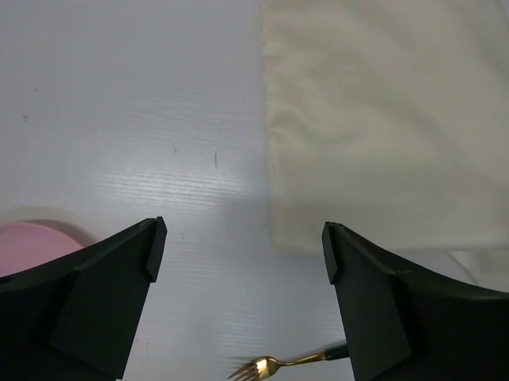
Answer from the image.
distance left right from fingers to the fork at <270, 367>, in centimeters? right: 2.4 cm
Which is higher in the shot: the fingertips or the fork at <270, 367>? the fingertips
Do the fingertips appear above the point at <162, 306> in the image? yes
